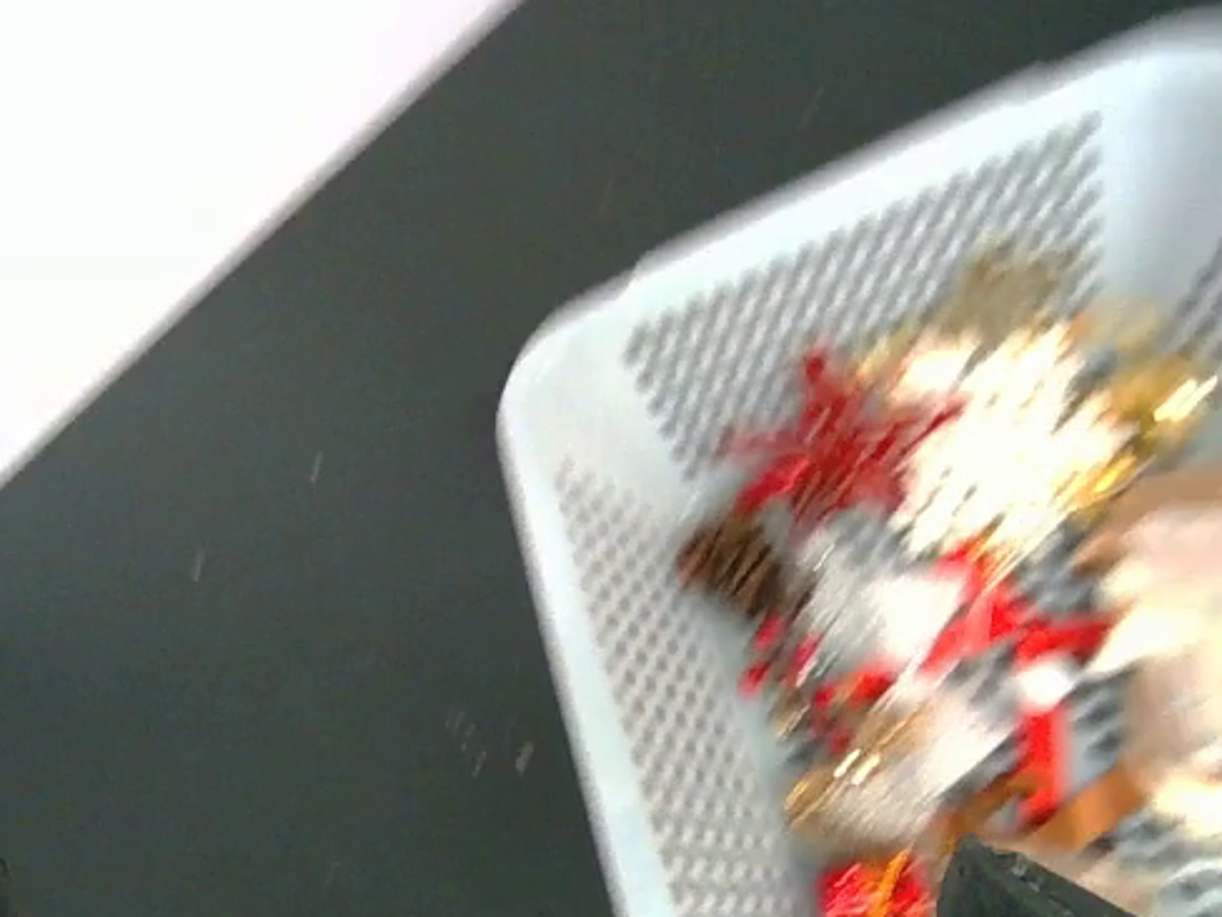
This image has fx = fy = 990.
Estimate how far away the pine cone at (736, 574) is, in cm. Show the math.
Physical size ~ 4.0 cm
Edges: (704, 525), (762, 615)
Apparent size = sqrt((762 - 704)**2 + (615 - 525)**2) = 107 px
Depth = focal length * physical size / apparent size = 990 * 4.0 / 107 = 37.0 cm
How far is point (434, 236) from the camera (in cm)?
56.2
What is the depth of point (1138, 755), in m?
0.308
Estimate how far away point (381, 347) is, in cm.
54.6
